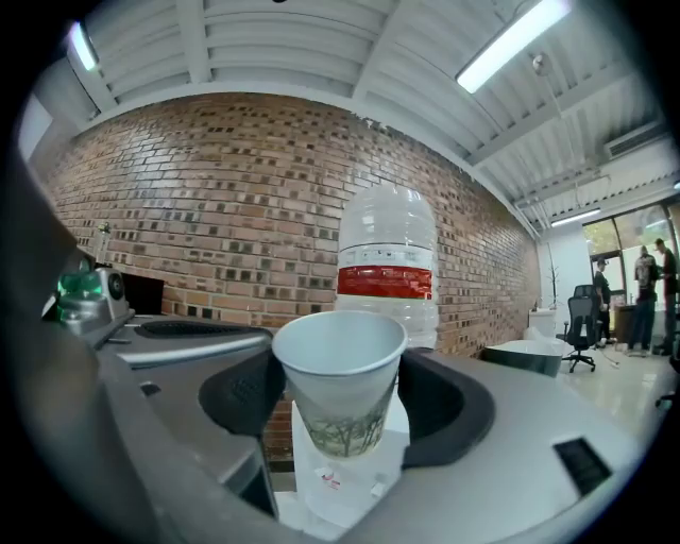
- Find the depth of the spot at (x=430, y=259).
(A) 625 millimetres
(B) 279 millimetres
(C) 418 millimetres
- B
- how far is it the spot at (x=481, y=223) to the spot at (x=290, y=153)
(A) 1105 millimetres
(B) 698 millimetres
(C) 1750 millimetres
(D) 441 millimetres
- C
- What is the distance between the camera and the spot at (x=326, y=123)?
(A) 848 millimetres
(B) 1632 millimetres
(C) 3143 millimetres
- A
